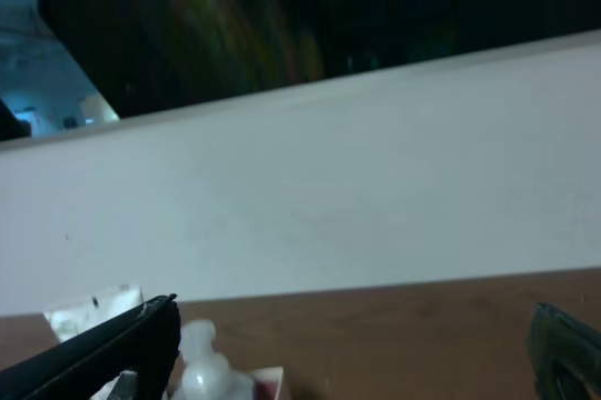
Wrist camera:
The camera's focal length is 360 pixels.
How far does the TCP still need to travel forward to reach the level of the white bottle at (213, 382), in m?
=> about 0.143 m
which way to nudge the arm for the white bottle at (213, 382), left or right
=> left
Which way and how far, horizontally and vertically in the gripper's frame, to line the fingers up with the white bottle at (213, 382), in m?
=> 0.119 m to the left, then 0.203 m down
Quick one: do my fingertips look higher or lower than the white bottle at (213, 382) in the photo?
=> higher
